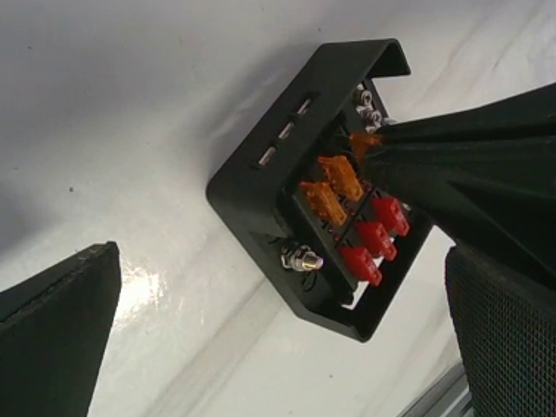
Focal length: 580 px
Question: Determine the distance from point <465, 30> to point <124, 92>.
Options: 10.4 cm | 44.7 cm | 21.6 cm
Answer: 21.6 cm

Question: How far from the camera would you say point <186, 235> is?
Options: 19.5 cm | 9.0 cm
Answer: 19.5 cm

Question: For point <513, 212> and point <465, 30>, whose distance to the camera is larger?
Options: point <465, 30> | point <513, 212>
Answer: point <465, 30>

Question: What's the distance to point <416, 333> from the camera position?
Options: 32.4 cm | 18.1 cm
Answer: 32.4 cm

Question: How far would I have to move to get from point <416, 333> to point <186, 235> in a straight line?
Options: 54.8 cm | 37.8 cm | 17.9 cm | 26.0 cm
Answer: 17.9 cm

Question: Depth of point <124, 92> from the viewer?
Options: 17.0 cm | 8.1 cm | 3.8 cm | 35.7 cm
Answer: 17.0 cm

